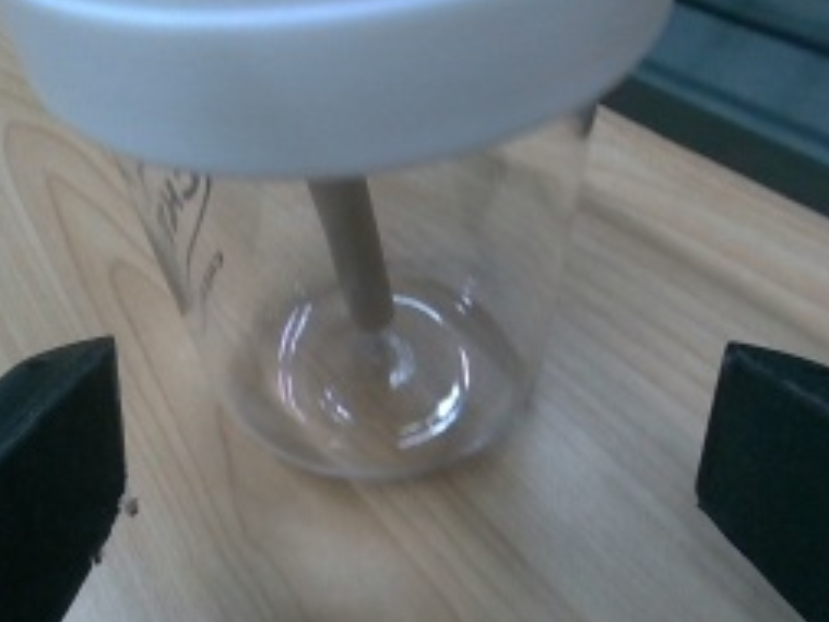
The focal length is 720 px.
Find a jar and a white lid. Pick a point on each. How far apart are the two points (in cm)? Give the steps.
Jar: at (339, 103), depth ~ 6.4 cm
White lid: at (247, 63), depth ~ 6.2 cm
Gap in the image plane ~ 0.8 cm
Depth gap = 6.4 - 6.2 = 0.2 cm
Total distance = sqrt(gap in the image plane**2 + depth gap**2) = sqrt(0.8**2 + 0.2**2) = 0.8 cm
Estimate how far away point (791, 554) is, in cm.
7.8
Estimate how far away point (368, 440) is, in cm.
13.0
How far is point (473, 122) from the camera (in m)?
0.068
